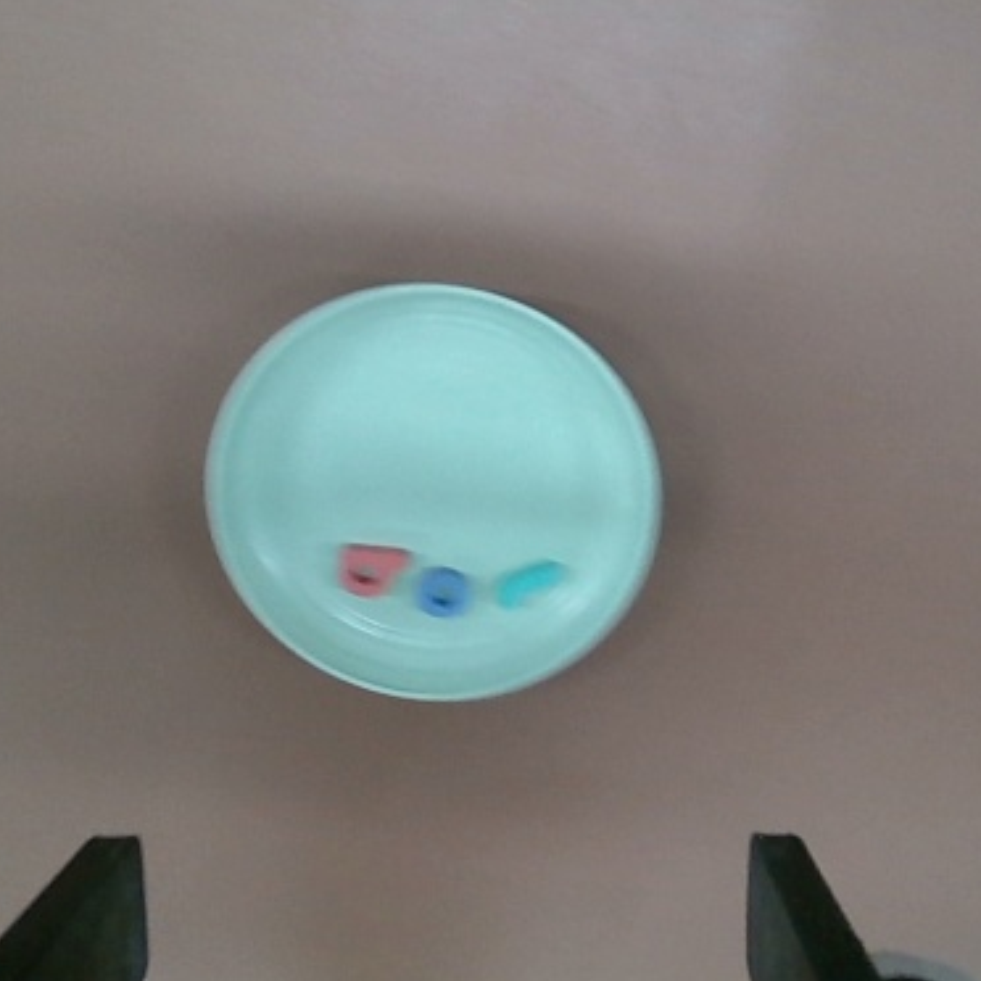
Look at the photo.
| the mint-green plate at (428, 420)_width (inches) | 7.9 |
